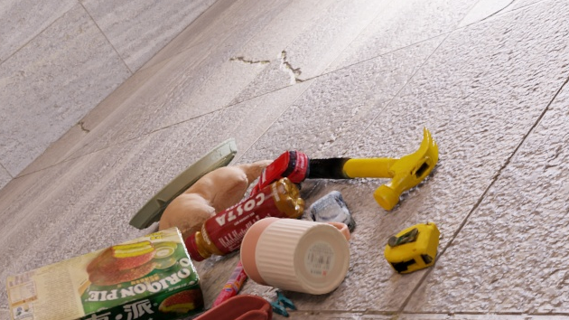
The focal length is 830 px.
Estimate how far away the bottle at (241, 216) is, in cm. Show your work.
Edges: (188, 252), (299, 193)
Real size ≈ 17.5 cm
Size in pixels = √((299 − 188)² + (252 − 193)²) = 126 px
Depth = focal length × real size / size in pixels = 830 × 17.5 / 126 = 115.3 cm
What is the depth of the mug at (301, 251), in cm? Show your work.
Edges: (240, 247), (349, 263)
Real size ≈ 12.5 cm
Size in pixels = √((349 − 240)² + (263 − 247)²) = 110 px
Depth = focal length × real size / size in pixels = 830 × 12.5 / 110 = 94.3 cm
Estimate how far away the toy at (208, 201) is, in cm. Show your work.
Edges: (160, 230), (263, 159)
Real size ≈ 19.4 cm
Size in pixels = √((263 − 160)² + (230 − 159)²) = 125 px
Depth = focal length × real size / size in pixels = 830 × 19.4 / 125 = 128.8 cm
